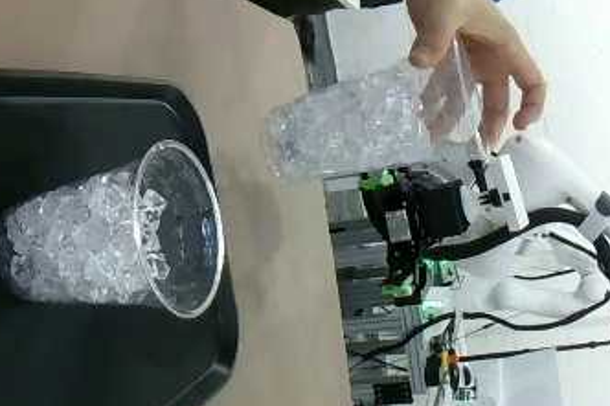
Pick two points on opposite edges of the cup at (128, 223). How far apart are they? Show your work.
Physical span ≈ 12.2 cm
Edge pixels: (8, 210), (220, 233)
Apparent span = √((220 − 8)² + (233 − 210)²) = 213 px
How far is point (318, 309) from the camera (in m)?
0.888
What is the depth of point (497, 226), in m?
0.696
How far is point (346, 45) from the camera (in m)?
4.006
